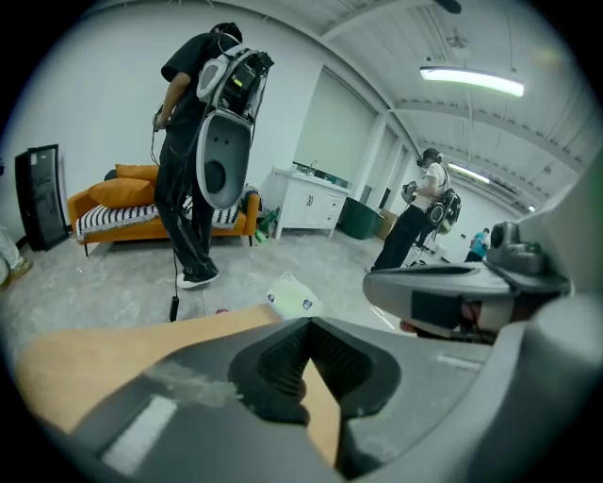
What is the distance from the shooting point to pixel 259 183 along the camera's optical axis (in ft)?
5.34

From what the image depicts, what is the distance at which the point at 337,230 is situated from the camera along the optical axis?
254.6cm

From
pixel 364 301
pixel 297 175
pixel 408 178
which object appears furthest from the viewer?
pixel 408 178

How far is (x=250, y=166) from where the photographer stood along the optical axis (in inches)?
57.72

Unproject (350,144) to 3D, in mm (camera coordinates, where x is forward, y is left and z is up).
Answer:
(2142, -799, 1773)

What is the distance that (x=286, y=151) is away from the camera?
62.69 inches

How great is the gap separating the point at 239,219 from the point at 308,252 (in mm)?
810

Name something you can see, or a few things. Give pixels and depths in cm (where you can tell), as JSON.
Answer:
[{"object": "orange sofa", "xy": [122, 193]}, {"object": "backpack", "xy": [203, 141]}, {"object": "table", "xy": [93, 350]}, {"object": "white cabinet", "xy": [306, 203], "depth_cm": 161.4}]

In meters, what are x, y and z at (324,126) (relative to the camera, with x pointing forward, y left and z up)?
(1.743, -0.282, 1.757)

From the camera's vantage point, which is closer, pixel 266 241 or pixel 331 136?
pixel 266 241

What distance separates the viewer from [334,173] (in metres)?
2.30

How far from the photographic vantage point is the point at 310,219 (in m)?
1.78

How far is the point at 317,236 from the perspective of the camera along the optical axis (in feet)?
6.80

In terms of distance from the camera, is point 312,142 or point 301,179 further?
point 312,142

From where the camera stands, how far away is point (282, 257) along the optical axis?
53.96 inches

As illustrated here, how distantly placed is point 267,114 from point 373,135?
206.8 centimetres

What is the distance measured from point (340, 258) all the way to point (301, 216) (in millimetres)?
693

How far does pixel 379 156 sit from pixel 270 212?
273.7cm
